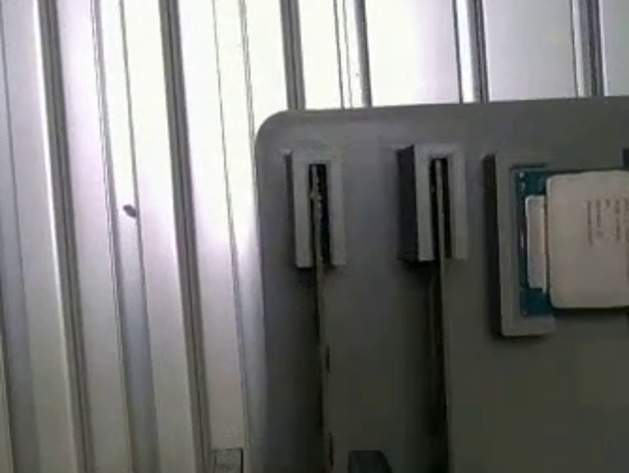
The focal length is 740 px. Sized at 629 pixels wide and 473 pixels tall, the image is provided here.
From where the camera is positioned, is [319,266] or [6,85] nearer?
[319,266]

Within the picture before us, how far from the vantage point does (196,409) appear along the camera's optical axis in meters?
0.246

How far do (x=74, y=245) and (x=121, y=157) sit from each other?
3.4 centimetres

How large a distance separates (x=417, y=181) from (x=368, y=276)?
0.038 metres

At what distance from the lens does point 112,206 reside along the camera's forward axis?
0.800 ft

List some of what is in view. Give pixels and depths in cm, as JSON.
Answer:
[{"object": "processor", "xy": [603, 242], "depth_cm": 23.9}]

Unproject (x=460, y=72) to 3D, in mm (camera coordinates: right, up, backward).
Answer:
(49, 55, -257)

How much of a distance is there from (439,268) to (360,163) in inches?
1.73

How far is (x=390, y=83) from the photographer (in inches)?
9.94

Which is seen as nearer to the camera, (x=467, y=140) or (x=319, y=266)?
(x=319, y=266)

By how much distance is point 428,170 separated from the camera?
224mm

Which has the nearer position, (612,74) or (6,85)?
(6,85)

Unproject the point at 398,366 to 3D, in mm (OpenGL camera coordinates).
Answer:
(27, -43, -245)

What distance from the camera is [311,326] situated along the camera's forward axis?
0.243 metres

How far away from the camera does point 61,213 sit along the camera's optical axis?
0.792 ft

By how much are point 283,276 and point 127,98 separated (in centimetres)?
7.9

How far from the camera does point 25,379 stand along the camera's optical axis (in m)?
0.240

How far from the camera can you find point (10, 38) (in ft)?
0.785
